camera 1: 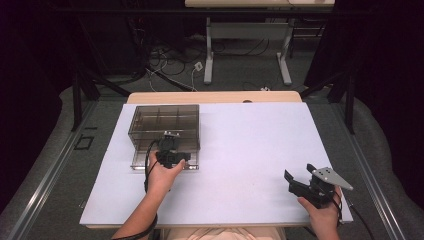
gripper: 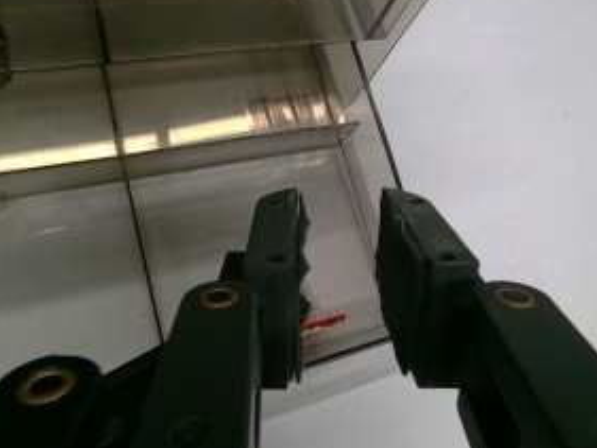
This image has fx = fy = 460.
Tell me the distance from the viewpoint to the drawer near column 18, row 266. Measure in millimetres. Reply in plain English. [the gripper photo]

Close to 128 millimetres.

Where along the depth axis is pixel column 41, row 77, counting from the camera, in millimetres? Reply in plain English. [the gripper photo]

Estimated at 144 millimetres.

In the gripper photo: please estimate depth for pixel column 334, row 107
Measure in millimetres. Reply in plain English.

Pixel column 334, row 107 sits about 169 millimetres away.

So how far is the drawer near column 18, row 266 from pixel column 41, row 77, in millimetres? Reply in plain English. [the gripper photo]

They're about 59 millimetres apart.

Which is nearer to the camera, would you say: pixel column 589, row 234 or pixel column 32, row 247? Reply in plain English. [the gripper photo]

Pixel column 32, row 247 is closest.

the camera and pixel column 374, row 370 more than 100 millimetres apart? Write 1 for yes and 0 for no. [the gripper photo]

1

